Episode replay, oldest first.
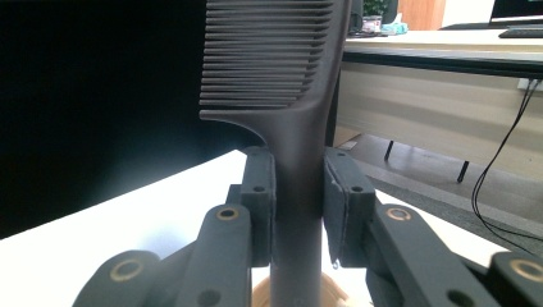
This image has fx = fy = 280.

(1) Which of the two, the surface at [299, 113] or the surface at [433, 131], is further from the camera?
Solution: I think the surface at [433, 131].
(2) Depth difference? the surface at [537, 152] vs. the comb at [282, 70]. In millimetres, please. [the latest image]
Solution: The surface at [537, 152] is 966 mm farther back.
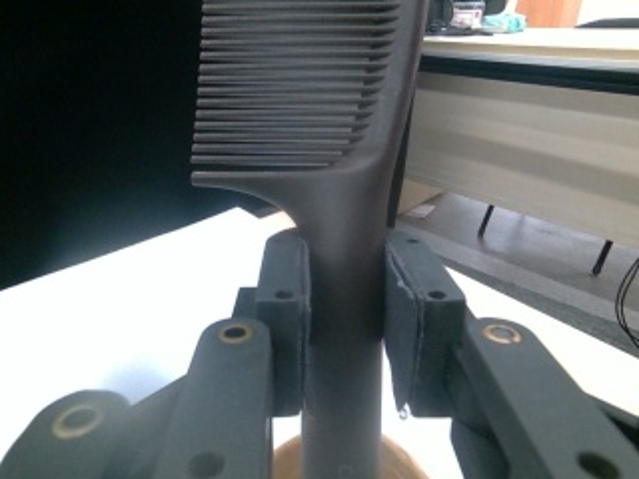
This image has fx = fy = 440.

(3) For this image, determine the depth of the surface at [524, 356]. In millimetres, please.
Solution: Somewhere near 64 mm.
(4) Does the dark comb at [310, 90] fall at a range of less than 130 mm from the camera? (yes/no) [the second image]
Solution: yes
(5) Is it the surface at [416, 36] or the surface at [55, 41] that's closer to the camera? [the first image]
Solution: Looks like the surface at [55, 41].
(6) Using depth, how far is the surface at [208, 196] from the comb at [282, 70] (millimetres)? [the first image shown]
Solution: Roughly 358 mm in a straight line.
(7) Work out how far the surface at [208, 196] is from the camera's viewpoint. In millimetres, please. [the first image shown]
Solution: Approximately 417 mm.
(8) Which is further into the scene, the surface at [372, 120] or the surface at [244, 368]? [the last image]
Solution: The surface at [372, 120] is farther.
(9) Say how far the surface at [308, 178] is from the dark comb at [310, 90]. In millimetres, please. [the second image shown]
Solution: They're about 17 mm apart.
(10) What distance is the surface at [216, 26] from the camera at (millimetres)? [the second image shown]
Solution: Roughly 84 mm from the viewpoint.
